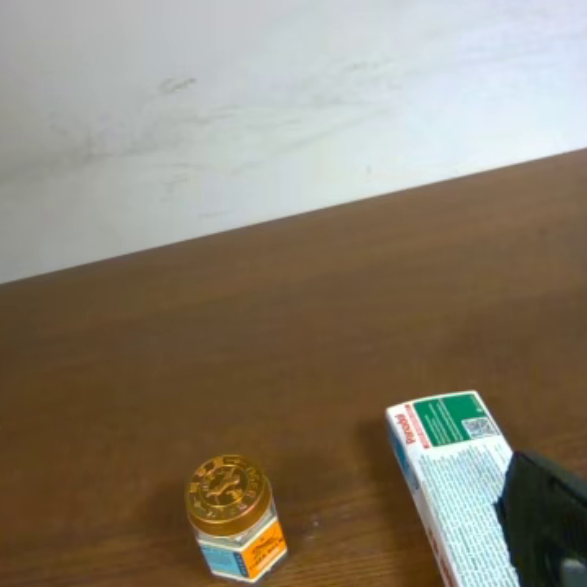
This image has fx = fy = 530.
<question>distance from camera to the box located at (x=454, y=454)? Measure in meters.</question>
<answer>Looks like 0.26 meters.</answer>
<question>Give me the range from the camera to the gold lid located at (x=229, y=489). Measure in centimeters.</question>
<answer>24 centimeters or so.</answer>
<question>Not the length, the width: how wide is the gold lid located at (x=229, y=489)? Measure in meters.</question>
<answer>Roughly 0.04 meters.</answer>
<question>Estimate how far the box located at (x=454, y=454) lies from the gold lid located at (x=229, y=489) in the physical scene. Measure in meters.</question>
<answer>approx 0.11 meters</answer>
